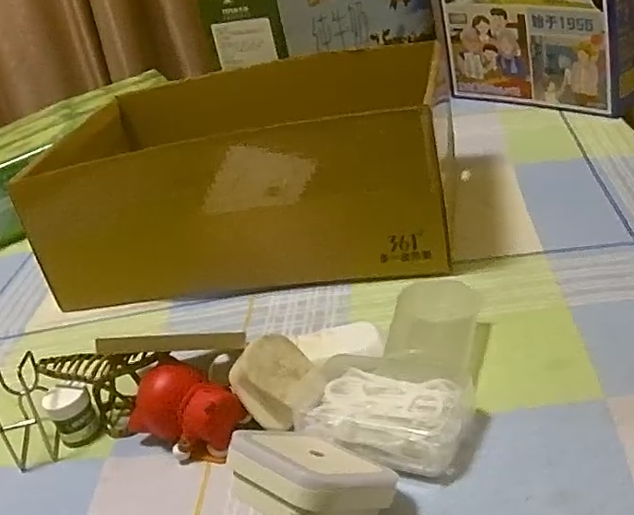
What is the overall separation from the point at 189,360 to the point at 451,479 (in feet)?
0.557

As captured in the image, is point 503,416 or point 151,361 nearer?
point 503,416

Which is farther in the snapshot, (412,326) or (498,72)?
(498,72)

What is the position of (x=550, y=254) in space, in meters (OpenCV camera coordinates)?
(0.172, -0.007, 0.496)

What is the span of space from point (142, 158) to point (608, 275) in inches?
13.37

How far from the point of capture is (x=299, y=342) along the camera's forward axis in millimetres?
432

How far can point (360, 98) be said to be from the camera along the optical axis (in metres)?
0.651

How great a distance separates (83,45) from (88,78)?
0.097 metres

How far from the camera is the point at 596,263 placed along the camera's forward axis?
0.475 m

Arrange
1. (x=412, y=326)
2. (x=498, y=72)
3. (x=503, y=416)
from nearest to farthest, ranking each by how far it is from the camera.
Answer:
(x=503, y=416) → (x=412, y=326) → (x=498, y=72)

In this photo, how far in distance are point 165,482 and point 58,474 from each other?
0.263 ft

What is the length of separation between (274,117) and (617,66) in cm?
37.8

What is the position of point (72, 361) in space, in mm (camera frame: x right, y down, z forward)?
(-156, 60, 418)

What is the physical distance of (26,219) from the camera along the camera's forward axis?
0.533 m

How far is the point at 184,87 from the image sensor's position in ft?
2.213

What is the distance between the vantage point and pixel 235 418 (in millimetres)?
374

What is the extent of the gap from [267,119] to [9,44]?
133.9 cm

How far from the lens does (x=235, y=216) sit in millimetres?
501

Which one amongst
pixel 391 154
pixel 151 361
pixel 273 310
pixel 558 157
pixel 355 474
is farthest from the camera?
pixel 558 157

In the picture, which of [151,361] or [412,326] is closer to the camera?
[151,361]

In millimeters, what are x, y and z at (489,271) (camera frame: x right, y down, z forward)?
(125, 8, 494)

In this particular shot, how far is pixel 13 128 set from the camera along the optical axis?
866 millimetres

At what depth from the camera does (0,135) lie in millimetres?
856
